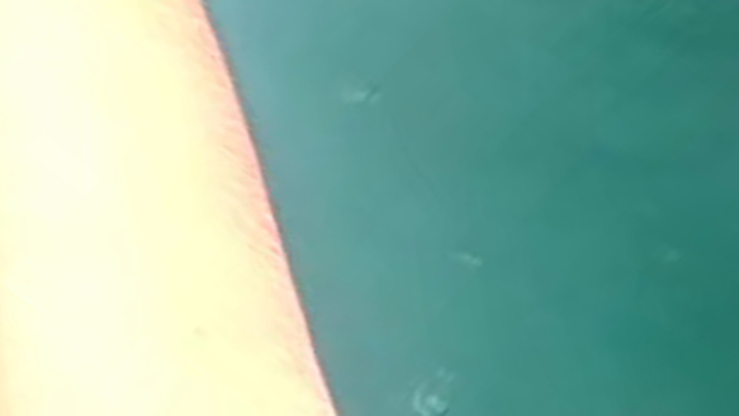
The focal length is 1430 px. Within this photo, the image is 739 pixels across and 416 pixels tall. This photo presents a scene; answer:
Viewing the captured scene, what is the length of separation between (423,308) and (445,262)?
1.1cm

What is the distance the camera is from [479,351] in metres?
0.250

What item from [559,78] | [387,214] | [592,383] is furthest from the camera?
[559,78]

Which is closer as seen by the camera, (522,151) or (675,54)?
(522,151)

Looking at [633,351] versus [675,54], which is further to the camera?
[675,54]

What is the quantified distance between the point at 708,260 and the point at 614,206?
2.0cm

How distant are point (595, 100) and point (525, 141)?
22 millimetres

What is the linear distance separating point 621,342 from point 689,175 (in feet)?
0.171

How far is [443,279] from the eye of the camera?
0.861 feet

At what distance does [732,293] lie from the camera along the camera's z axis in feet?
0.872

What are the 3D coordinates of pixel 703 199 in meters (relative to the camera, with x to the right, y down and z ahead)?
(0.065, -0.002, 0.285)

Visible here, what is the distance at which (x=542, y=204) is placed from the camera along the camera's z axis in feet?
0.910

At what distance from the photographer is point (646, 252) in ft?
0.886

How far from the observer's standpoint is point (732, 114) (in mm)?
307

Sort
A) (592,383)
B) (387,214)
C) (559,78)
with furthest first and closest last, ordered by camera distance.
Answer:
(559,78), (387,214), (592,383)

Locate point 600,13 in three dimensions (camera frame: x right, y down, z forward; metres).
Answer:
(0.052, -0.044, 0.327)

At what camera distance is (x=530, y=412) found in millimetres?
241

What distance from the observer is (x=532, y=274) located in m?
0.263

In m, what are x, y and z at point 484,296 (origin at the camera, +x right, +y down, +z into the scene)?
(0.020, 0.016, 0.259)

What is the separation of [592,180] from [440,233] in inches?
1.37

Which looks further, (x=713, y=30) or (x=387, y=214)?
(x=713, y=30)

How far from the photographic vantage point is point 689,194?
285 millimetres
